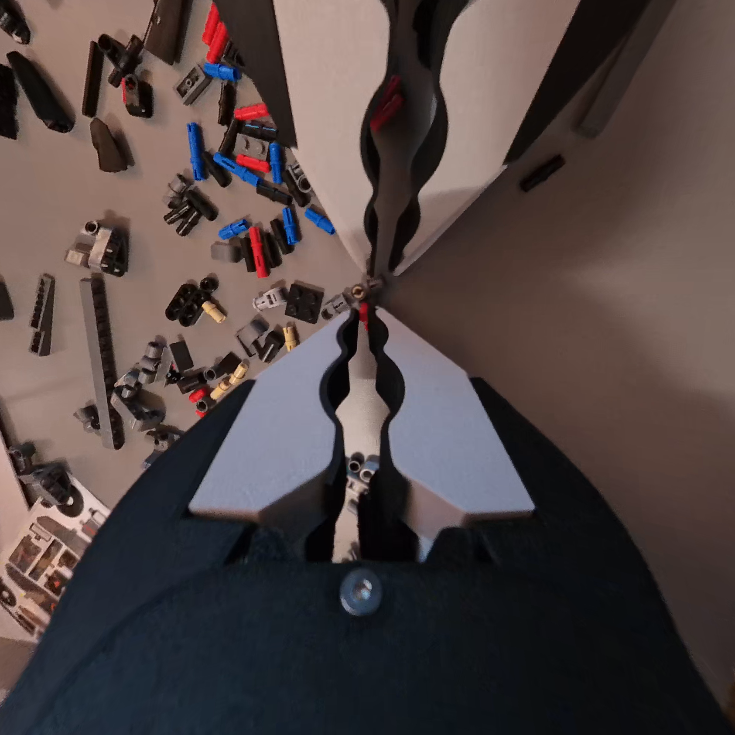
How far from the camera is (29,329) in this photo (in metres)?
0.210

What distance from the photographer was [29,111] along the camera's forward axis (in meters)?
0.169

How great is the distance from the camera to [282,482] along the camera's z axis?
0.228 ft

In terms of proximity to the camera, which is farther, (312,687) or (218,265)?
(218,265)

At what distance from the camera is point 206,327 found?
0.186 m

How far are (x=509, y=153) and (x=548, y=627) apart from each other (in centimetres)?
10.6

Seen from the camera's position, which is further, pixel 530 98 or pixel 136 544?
pixel 530 98

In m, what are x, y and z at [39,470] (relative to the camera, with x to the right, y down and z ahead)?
(-0.220, 0.067, 0.237)

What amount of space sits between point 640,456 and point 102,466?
0.303m

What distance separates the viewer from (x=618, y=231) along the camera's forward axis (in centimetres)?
13.7

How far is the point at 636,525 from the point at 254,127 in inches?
9.88

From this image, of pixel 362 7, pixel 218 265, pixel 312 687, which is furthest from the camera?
pixel 218 265

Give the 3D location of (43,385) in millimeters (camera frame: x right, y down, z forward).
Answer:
(-205, 10, 221)

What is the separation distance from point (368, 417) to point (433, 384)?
9.3 centimetres

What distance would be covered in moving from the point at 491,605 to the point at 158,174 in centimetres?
21.0

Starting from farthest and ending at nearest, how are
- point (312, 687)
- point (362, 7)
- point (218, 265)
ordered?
point (218, 265), point (362, 7), point (312, 687)

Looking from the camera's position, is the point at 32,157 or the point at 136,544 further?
the point at 32,157

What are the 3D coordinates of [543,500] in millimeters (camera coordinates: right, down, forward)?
(32, 24, 67)

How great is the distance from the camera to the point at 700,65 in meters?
0.117

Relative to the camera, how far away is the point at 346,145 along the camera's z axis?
94mm

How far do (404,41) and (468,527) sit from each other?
17.0cm

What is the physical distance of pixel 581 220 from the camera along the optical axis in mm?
138

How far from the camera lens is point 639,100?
123 millimetres
